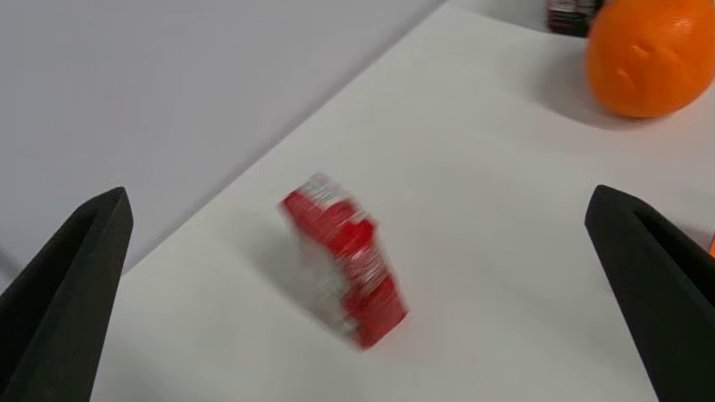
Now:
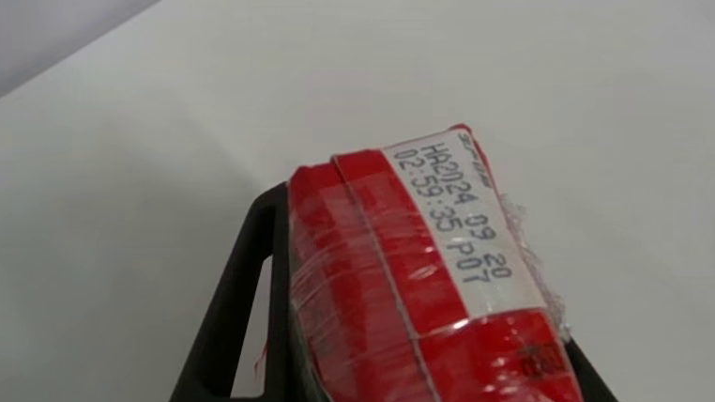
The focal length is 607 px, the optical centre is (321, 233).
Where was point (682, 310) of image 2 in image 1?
[497, 261]
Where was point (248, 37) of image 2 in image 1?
[278, 181]
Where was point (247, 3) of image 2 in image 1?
[275, 165]
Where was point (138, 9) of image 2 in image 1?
[221, 179]
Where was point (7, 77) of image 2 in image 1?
[163, 223]
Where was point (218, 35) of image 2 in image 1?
[263, 184]
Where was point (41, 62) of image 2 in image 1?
[178, 213]
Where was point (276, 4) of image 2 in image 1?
[290, 163]
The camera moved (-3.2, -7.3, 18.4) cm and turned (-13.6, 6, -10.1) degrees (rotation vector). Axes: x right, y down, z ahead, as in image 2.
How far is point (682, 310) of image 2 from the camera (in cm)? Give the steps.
In image 1: (497, 261)
Lens distortion: small
Without the rotation = (497, 261) rotated by (13.6, -6, 10.1) degrees = (437, 142)
Disparity in x = 437 - 682 = -245 px
Pixels from centre = 437 - 321 = 116 px
Depth = (focal length · move right - pixels from centre · move ahead) / disparity = (607 · (-3.2) - 116 · 18.4) / (-245) = (-1942.4 - 2134.4) / (-245) = -4076.8 / (-245) = 16.6 cm
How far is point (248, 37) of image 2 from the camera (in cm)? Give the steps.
In image 1: (278, 181)
Lens distortion: small
Without the rotation = (278, 181) rotated by (13.6, -6, 10.1) degrees = (233, 16)
Disparity in y = 16 - 37 = -21 px
Pixels from centre = 16 - 233 = -217 px
Depth = (focal length · move down - pixels from centre · move ahead) / disparity = (607 · (-7.3) - (-217) · 18.4) / (-21) = (-4431.1 - (-3992.8)) / (-21) = -438.3 / (-21) = 20.9 cm
